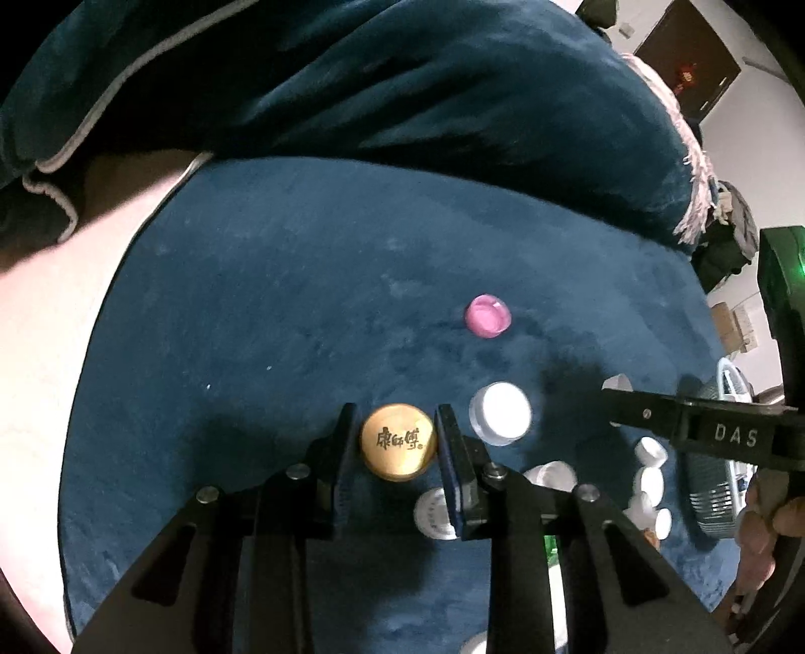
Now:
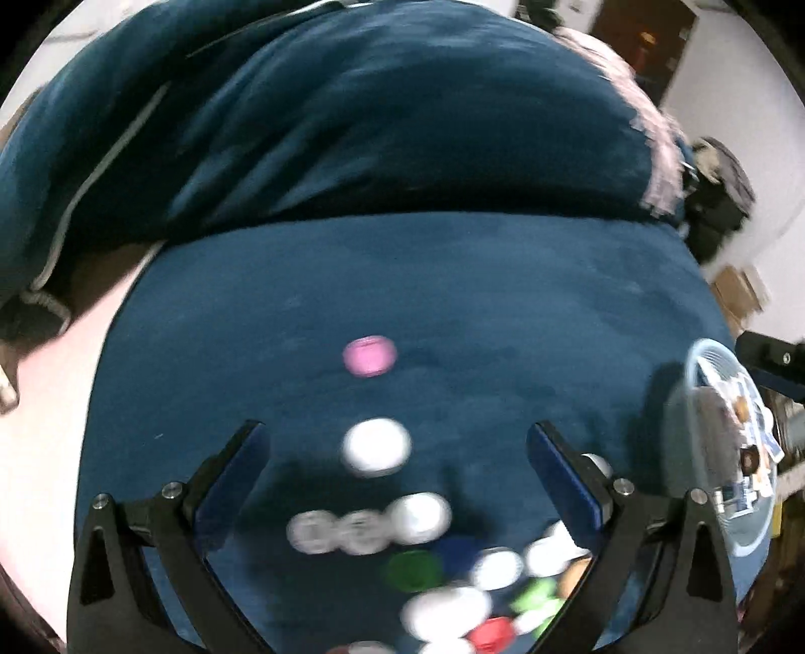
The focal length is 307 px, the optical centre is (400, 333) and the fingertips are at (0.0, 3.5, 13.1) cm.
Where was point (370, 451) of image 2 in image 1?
[499, 417]
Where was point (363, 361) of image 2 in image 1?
[481, 320]
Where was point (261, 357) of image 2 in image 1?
[361, 298]
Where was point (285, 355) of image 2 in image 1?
[391, 300]
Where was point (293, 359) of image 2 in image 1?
[401, 306]
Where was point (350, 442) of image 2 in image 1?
[480, 405]
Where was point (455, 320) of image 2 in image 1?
[549, 297]
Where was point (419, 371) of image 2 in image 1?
[529, 340]
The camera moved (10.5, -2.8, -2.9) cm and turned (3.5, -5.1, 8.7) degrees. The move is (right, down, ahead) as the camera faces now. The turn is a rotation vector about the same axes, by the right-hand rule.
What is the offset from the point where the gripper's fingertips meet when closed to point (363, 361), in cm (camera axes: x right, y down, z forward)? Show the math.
In image 1: (481, 320)
Lens distortion: small
Corrected for the turn = (481, 320) rotated by (-3.5, 5.1, -8.7) degrees = (509, 324)
Parallax in x = 509 - 363 = 146 px
Pixels from centre = 509 - 400 = 109 px
Depth = (focal length * move right - pixels from centre * move ahead) / parallax = (307 * 10.5 - 109 * (-2.9)) / 146 = (3223.5 - (-316.1)) / 146 = 3539.6 / 146 = 24.2 cm
Right of the camera = (x - centre x) * depth / focal length = (363 - 400) * 24.2 / 307 = -2.9 cm
Down from the camera = (y - centre y) * depth / focal length = (361 - 333) * 24.2 / 307 = 2.2 cm
From the fingertips = (right, down, depth) - fingertips = (-2.9, 2.2, 24.2) - (0.0, 3.5, 13.1) = (-2.9, -1.3, 11.1) cm
If I closed now, would that point be between the fingertips? no
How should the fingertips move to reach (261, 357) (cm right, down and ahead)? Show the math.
In image 1: (361, 298)
Lens distortion: too large to triangulate
Estimated depth ≈ 23.1 cm
Right of the camera ≈ -11.3 cm
Down from the camera ≈ 2.0 cm
From the fingertips = (right, down, depth) - fingertips = (-11.3, 2.0, 23.1) - (0.0, 3.5, 13.1) = (-11.3, -1.5, 10.0) cm
If I closed now, would that point be between the fingertips? no
